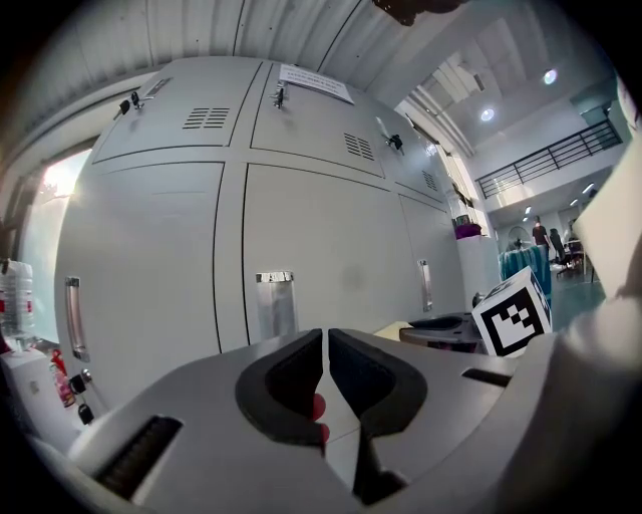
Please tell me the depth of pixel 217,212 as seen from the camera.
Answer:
Around 14.6 centimetres
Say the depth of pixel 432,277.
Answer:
Around 29.1 centimetres
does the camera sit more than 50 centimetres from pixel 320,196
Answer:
No
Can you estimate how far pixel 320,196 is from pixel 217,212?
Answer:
Around 13.4 centimetres
